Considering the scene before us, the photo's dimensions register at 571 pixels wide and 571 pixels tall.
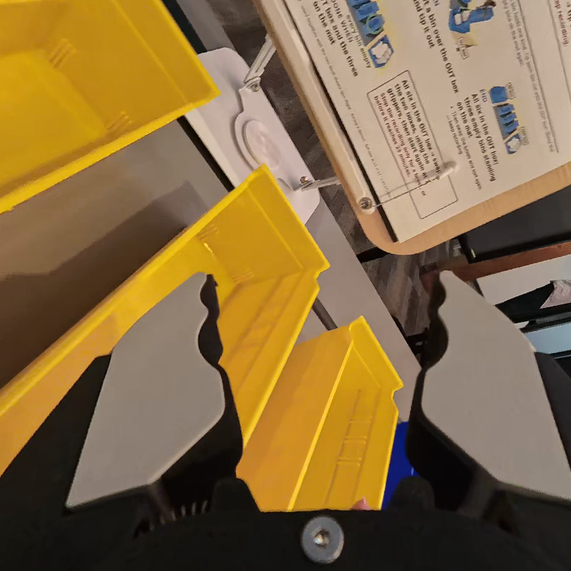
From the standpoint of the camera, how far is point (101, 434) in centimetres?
7.3

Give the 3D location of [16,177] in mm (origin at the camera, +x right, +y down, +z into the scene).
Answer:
(-167, -69, 252)

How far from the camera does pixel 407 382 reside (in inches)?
25.27

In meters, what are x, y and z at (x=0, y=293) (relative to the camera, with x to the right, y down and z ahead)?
(-0.162, 0.005, 0.231)

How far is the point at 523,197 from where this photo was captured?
0.324 meters

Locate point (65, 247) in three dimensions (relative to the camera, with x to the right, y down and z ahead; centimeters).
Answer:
(-14.6, -2.6, 26.4)

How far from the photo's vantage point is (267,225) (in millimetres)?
318

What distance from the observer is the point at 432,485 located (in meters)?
0.068

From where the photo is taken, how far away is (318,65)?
30.4 cm

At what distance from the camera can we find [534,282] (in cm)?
446.3

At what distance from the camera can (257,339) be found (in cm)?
27.9

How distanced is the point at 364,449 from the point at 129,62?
374mm

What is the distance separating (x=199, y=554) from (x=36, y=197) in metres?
0.274

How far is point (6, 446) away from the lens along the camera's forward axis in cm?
21.3

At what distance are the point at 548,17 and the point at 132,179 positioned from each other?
14.41 inches

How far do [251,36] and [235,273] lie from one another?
2.067 metres
